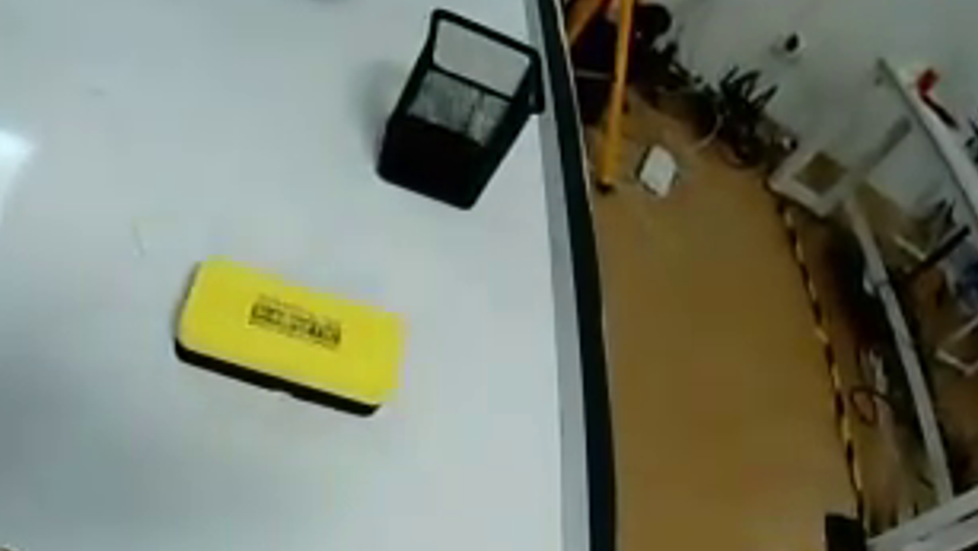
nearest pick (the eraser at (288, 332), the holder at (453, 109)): the eraser
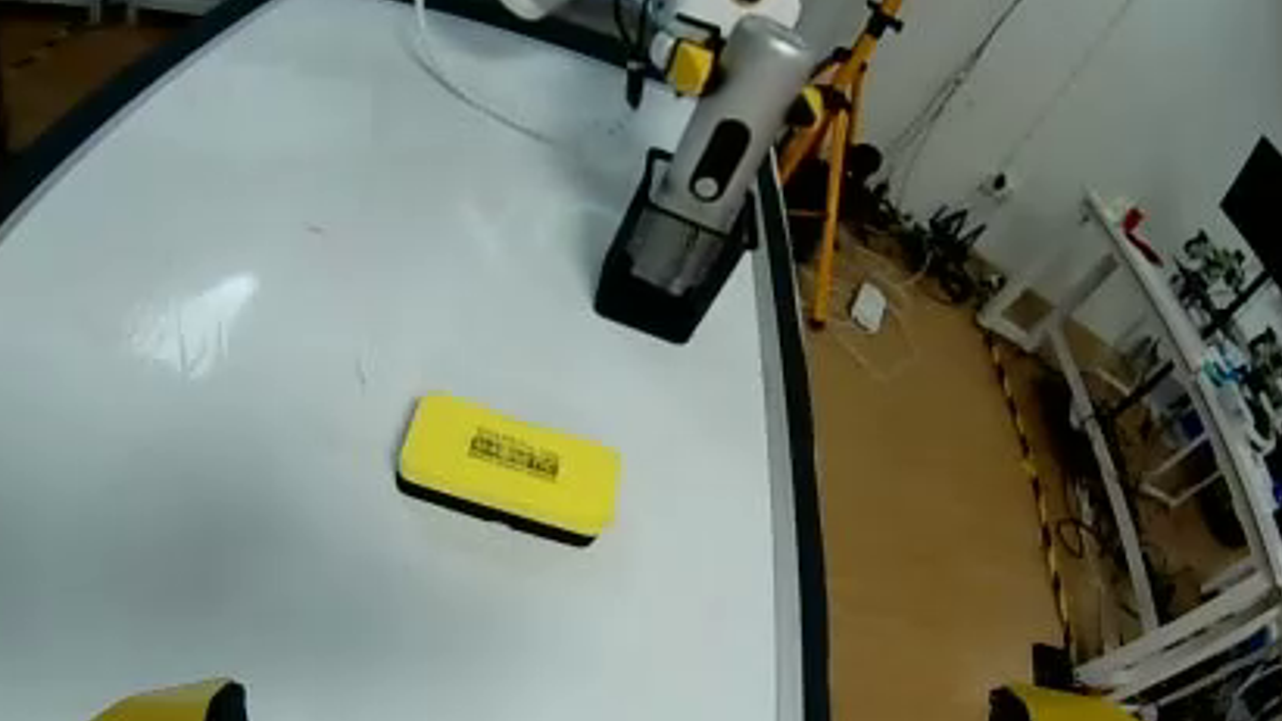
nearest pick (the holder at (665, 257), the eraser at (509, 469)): the eraser
